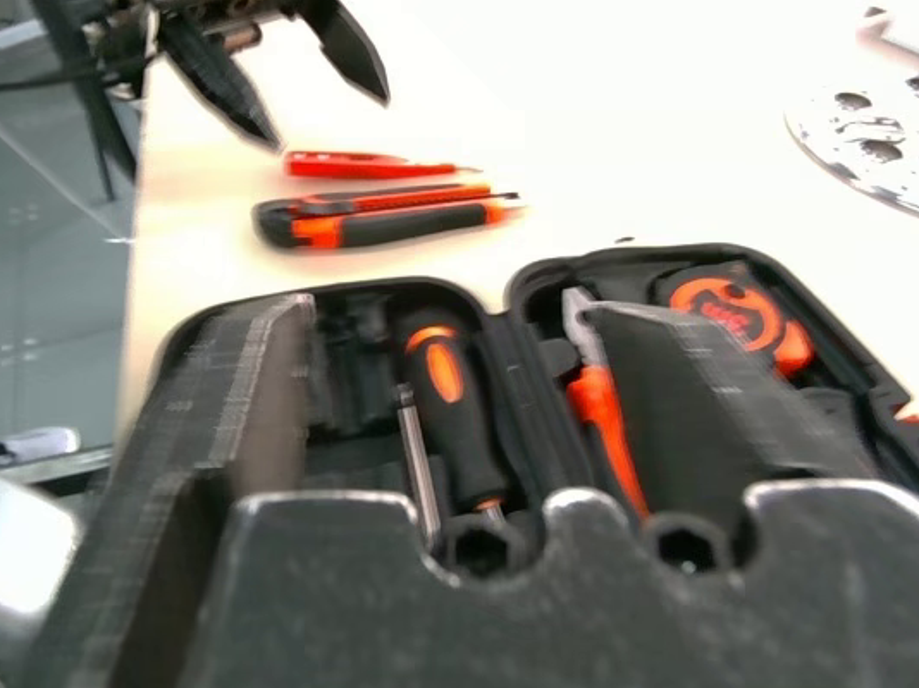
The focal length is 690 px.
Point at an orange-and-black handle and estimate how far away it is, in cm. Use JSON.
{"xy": [439, 372], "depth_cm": 27.2}
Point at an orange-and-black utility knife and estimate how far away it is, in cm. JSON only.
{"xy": [721, 293], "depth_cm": 30.5}
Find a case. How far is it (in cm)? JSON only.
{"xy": [255, 573], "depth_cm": 5.6}
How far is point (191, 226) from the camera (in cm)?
38.3
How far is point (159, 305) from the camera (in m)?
0.338
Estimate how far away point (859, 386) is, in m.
0.272
